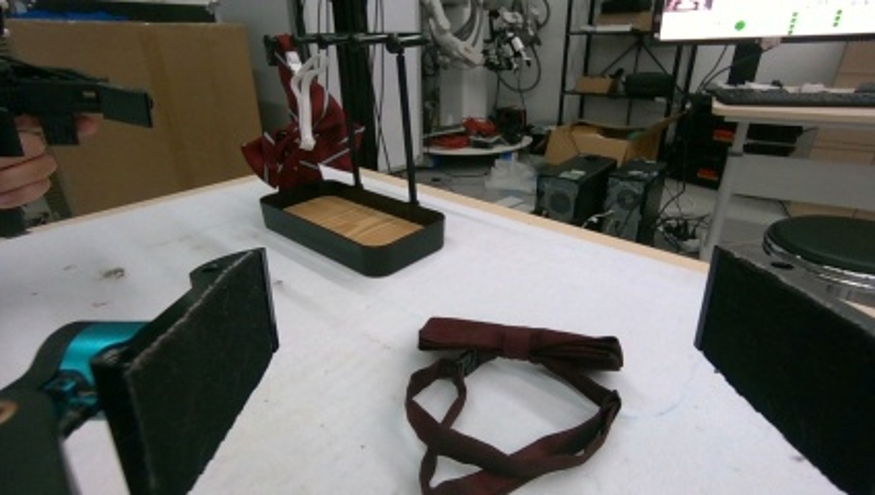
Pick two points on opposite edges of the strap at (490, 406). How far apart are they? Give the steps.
Real size ≈ 10.8 cm
Edges: (407, 406), (620, 406)
Apparent size = 620 − 407 = 213 px
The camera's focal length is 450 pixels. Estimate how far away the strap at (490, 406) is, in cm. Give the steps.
Depth = focal length × real size ÷ apparent size = 450 × 10.8 ÷ 213 = 22.8 cm
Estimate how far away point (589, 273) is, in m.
0.39
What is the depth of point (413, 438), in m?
0.23
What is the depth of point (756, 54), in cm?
142.9
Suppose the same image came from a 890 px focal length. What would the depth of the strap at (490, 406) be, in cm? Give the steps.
Depth = focal length × real size ÷ apparent size = 890 × 10.8 ÷ 213 = 45.1 cm
